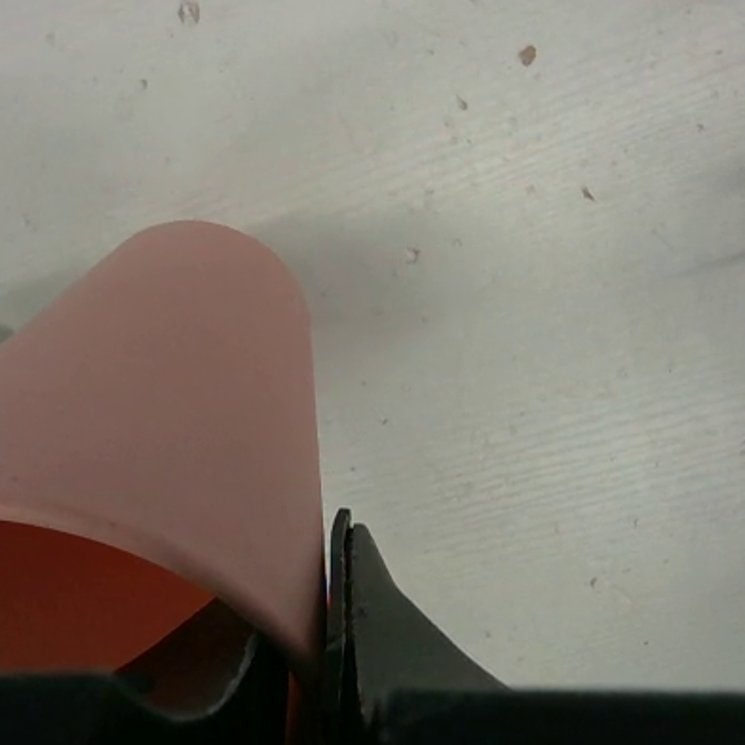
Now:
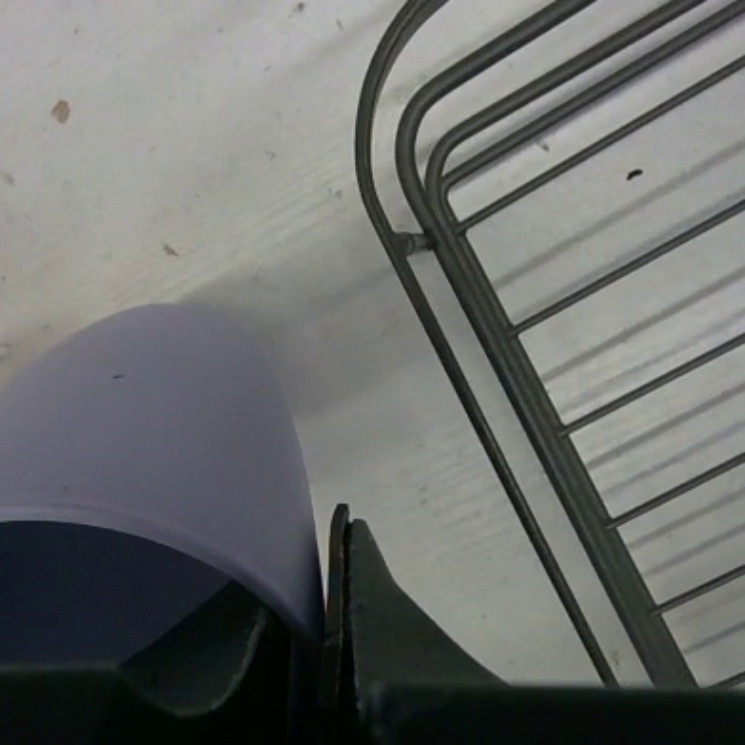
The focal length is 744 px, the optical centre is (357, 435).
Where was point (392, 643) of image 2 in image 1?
on the gripper
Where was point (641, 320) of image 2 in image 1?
out of view
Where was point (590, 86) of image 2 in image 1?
out of view
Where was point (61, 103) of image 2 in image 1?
[529, 48]
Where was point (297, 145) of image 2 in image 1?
[725, 123]
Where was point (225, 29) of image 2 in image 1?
[692, 11]
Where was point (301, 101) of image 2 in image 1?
[740, 86]
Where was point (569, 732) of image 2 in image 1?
on the gripper
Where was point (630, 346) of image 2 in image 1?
out of view
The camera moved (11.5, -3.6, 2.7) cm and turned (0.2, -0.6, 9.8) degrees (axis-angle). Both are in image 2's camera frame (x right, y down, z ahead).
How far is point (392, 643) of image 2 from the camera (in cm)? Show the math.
Same point in image 1: it moves with the camera, so can't triangulate
Depth by eye ≈ 8.7 cm
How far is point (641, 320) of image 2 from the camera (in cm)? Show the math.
Same point in image 1: out of view, so can't triangulate
Depth by eye ≈ 20.9 cm
